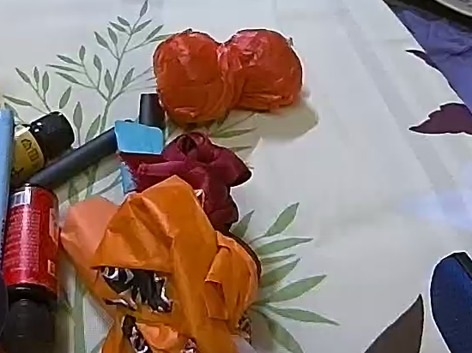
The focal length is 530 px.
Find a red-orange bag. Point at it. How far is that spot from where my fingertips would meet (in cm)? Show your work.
Where the fingertips would meet: at (216, 257), depth: about 13.1 cm
Red-orange bag: at (228, 75), depth: about 25.9 cm
Forward = object depth - fingertip depth = 25.9 - 13.1 = 12.8 cm
Right of the fingertips: about 0.6 cm
Down from the fingertips: about -5.7 cm
Distance = sqrt(forward^2 + right^2 + down^2) = sqrt(12.8^2 + 0.6^2 + (-5.7)^2) = 14.0 cm
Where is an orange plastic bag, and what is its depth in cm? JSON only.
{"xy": [173, 307], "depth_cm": 14.4}
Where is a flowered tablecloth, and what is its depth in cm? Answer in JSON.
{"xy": [339, 75], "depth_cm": 30.6}
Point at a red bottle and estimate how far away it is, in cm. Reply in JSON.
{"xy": [29, 255], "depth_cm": 18.3}
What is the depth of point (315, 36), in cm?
34.2
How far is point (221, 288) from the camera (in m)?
0.139
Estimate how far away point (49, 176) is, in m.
0.233
